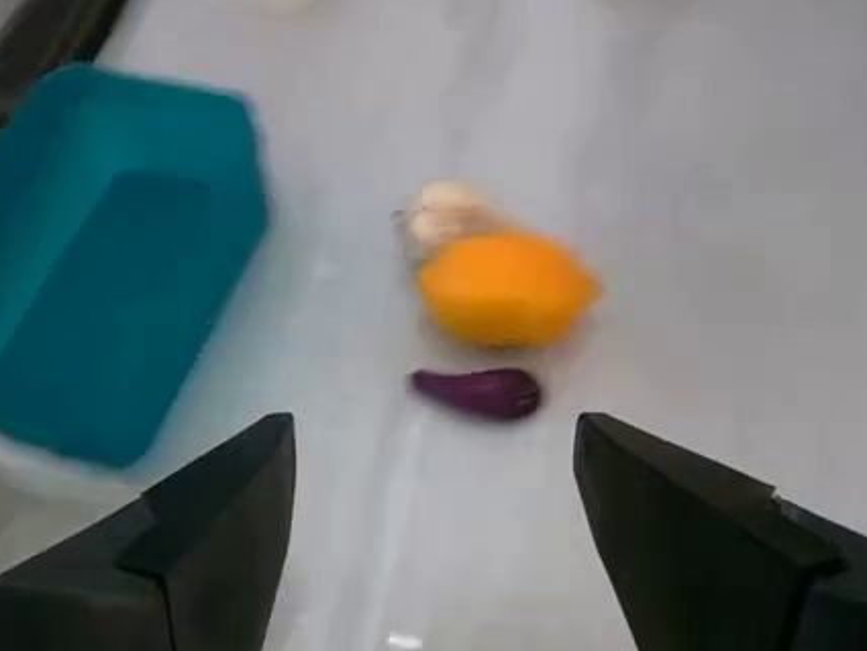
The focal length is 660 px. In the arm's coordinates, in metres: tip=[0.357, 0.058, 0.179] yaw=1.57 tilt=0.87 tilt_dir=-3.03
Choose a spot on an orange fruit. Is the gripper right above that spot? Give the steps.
Orange fruit: at (506, 288)
Where the gripper would land: (460, 603)
Gap right in the image ~ 0.027 m
Gap up in the image ~ 0.114 m
Image right, in the arm's axes = (cos(yaw), sin(yaw)) = (cos(1.57), sin(1.57)) = (0.001, 1.000)
Image up, in the arm's axes = (-sin(yaw), cos(yaw)) = (-1.000, 0.001)
Move = gap right * image right + gap up * image up = 0.027 * (0.001, 1.000) + 0.114 * (-1.000, 0.001) = (-0.114, 0.027) m
Target = tip + move = (0.357, 0.058) + (-0.114, 0.027) = (0.243, 0.085) m
Distance to move = sqrt((-0.114)**2 + 0.027**2) = 0.117 m
Lined up (within 0.02 m)? 0.117 >= 0.02, so no
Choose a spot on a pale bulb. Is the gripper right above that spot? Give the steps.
Pale bulb: at (439, 215)
Where the gripper would land: (460, 603)
Gap right in the image ~ 0.001 m
Gap up in the image ~ 0.160 m
Image right, in the arm's axes = (cos(yaw), sin(yaw)) = (cos(1.57), sin(1.57)) = (0.001, 1.000)
Image up, in the arm's axes = (-sin(yaw), cos(yaw)) = (-1.000, 0.001)
Move = gap right * image right + gap up * image up = 0.001 * (0.001, 1.000) + 0.160 * (-1.000, 0.001) = (-0.160, 0.001) m
Target = tip + move = (0.357, 0.058) + (-0.160, 0.001) = (0.197, 0.059) m
Distance to move = sqrt((-0.160)**2 + 0.001**2) = 0.160 m
Lined up (within 0.02 m)? 0.160 >= 0.02, so no
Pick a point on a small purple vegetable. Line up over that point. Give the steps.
Small purple vegetable: at (476, 390)
Where the gripper would land: (460, 603)
Gap right in the image ~ 0.012 m
Gap up in the image ~ 0.083 m
Image right, in the arm's axes = (cos(yaw), sin(yaw)) = (cos(1.57), sin(1.57)) = (0.001, 1.000)
Image up, in the arm's axes = (-sin(yaw), cos(yaw)) = (-1.000, 0.001)
Move = gap right * image right + gap up * image up = 0.012 * (0.001, 1.000) + 0.083 * (-1.000, 0.001) = (-0.083, 0.012) m
Target = tip + move = (0.357, 0.058) + (-0.083, 0.012) = (0.274, 0.070) m
Distance to move = sqrt((-0.083)**2 + 0.012**2) = 0.084 m
Lined up to begin with (within 0.02 m)? 0.084 >= 0.02, so no
